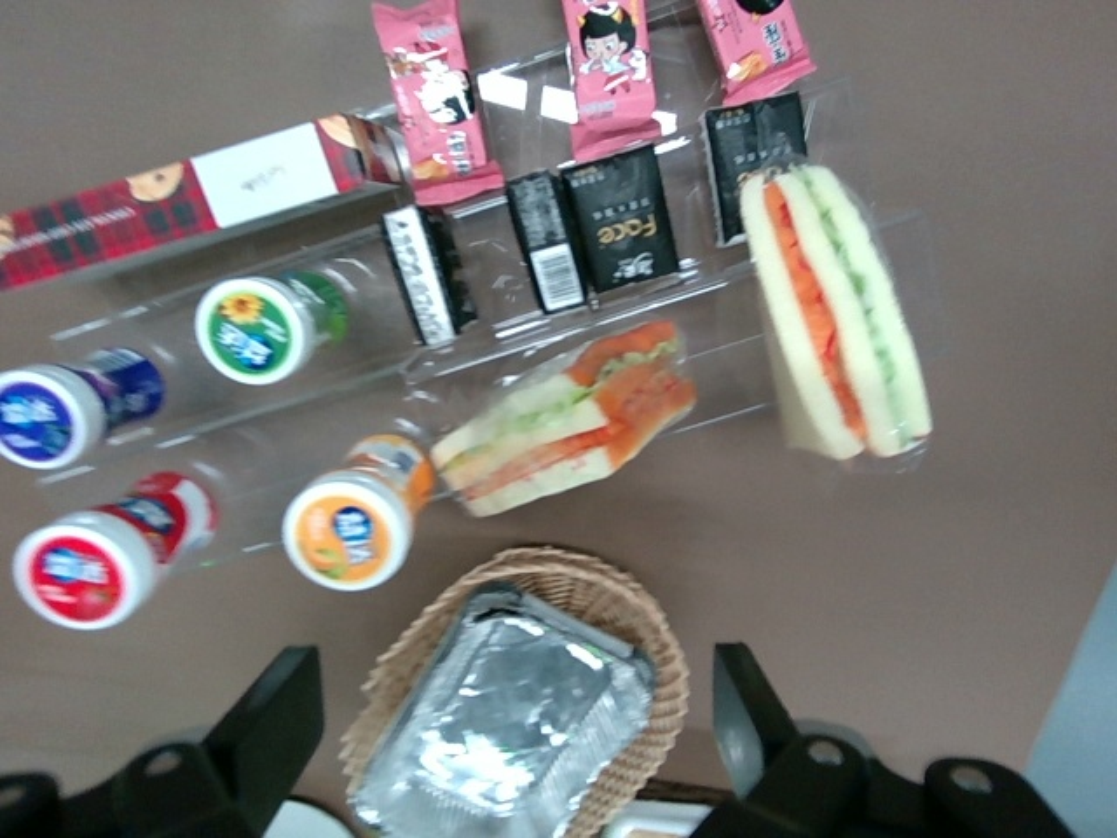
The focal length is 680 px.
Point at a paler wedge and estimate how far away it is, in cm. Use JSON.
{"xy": [843, 315], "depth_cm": 29.2}
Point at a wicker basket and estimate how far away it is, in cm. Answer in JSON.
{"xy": [522, 575], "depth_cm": 50.8}
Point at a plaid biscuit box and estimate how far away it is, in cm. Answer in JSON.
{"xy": [103, 220], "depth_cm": 38.3}
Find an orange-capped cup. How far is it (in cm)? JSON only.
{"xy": [348, 531], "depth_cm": 30.4}
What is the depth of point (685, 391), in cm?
34.5
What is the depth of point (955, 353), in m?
0.515
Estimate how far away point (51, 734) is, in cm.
61.1
